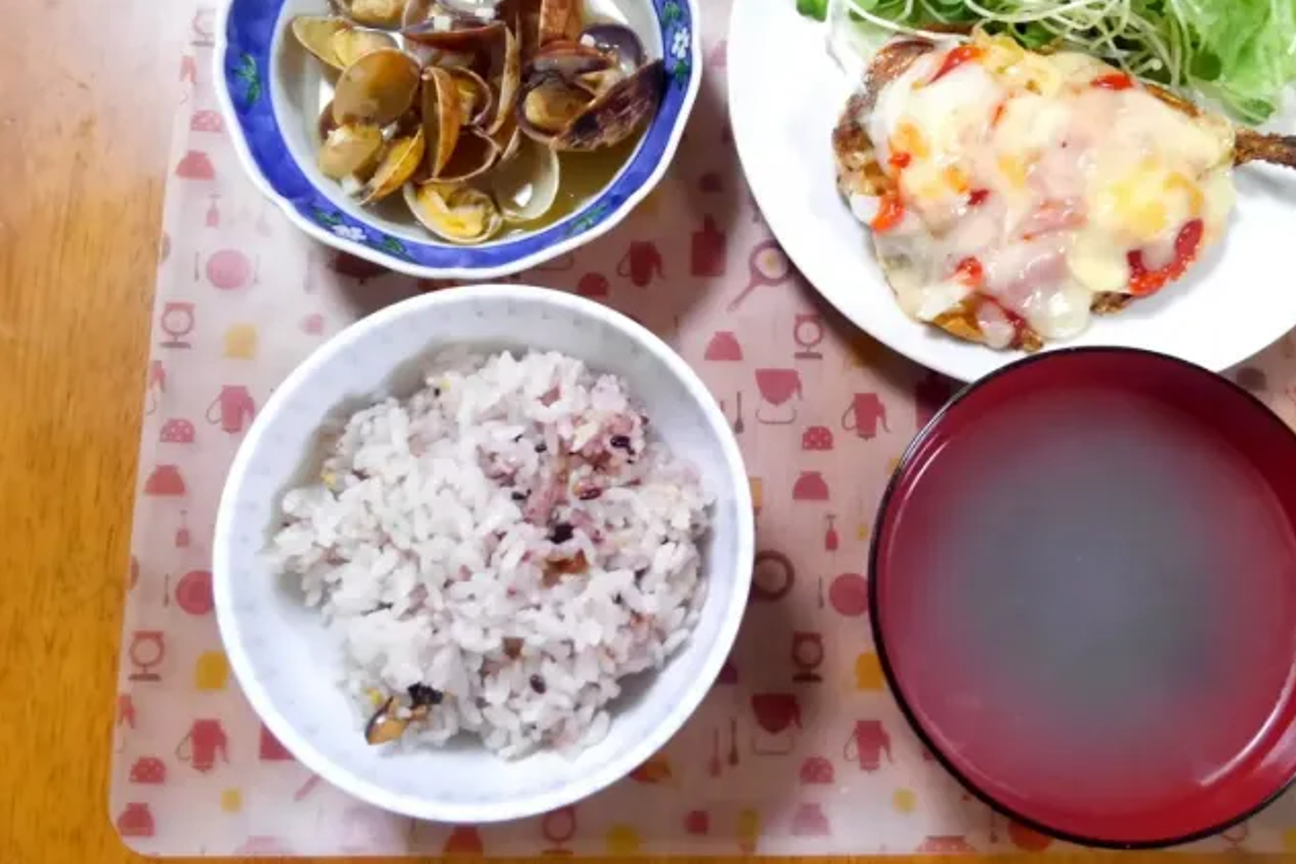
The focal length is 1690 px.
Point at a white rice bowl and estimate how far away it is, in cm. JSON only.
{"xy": [424, 633], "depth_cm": 39.3}
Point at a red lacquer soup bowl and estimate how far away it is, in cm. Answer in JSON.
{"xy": [1116, 596], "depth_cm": 38.4}
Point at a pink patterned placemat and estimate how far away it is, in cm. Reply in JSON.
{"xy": [817, 496], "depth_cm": 46.6}
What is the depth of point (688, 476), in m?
0.42
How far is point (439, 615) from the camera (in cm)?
39.7
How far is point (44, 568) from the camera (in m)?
0.46
